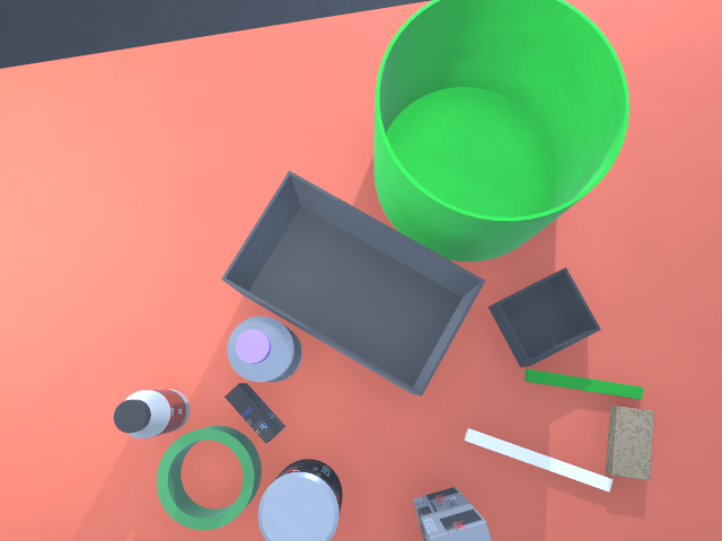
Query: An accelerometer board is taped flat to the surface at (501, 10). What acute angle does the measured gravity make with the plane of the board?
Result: 0°.
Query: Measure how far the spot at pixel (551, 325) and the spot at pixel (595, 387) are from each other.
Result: 3.2 inches.
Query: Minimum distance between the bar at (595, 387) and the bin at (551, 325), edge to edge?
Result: 0.2 inches.
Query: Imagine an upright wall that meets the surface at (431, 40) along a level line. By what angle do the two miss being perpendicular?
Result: 90°.
